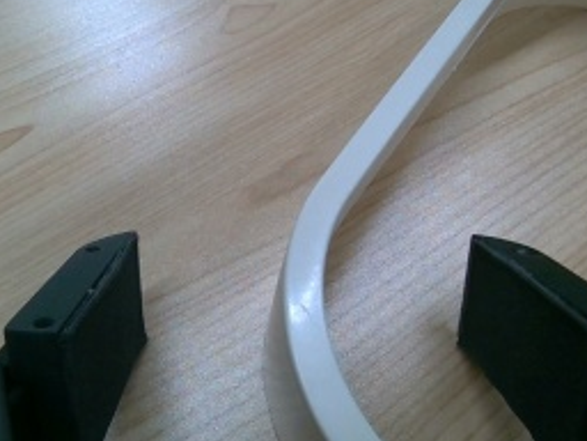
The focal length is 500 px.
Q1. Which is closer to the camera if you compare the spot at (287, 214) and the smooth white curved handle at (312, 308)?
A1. smooth white curved handle at (312, 308)

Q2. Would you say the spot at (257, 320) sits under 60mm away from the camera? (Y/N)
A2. N

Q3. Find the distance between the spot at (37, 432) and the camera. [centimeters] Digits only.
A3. 6.3

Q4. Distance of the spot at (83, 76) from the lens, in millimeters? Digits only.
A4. 141

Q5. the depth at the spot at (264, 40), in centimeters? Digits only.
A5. 15.4

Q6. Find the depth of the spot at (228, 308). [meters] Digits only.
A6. 0.108

